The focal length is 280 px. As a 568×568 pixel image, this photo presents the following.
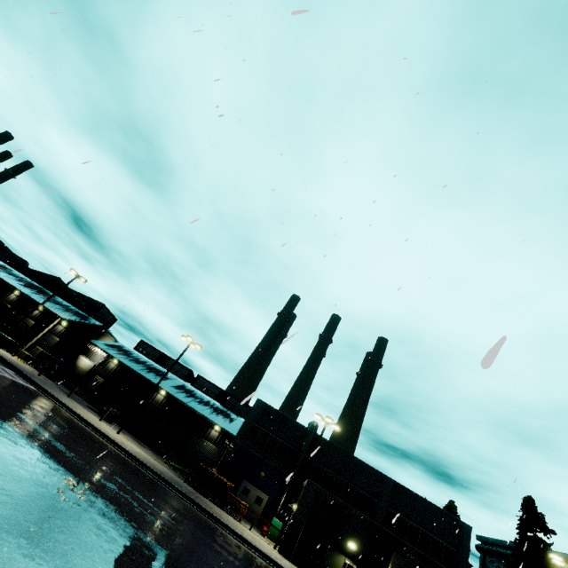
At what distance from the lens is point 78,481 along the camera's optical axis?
986 cm

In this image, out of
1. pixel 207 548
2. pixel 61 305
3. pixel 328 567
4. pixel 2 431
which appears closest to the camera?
pixel 2 431

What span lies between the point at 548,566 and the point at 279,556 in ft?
73.4

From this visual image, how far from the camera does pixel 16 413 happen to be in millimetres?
12602

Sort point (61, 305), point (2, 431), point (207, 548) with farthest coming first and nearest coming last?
point (61, 305) → point (207, 548) → point (2, 431)

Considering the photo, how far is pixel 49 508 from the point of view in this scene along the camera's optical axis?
7016mm

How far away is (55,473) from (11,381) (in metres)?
13.5

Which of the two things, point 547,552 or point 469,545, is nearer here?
point 547,552

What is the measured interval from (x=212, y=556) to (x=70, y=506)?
6.93 metres

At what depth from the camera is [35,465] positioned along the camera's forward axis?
29.0 feet

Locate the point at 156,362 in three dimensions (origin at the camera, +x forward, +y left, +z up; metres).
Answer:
(46.38, 20.80, -12.83)

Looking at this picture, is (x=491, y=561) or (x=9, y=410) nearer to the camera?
(x=9, y=410)

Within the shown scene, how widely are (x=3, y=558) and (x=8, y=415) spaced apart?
376 inches

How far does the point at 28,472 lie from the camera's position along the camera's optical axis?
8.11 meters

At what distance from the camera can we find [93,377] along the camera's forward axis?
136 ft

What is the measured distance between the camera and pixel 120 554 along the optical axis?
23.5 ft

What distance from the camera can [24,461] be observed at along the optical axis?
8.56m

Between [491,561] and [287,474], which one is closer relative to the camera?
[287,474]

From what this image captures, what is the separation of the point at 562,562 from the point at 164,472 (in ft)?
102

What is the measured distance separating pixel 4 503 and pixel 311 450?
98.5 feet

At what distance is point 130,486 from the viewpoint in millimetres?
13352

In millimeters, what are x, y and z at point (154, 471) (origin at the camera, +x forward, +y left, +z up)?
(19156, 8710, -12661)

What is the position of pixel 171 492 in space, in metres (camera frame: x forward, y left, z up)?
(18.11, 7.16, -13.27)
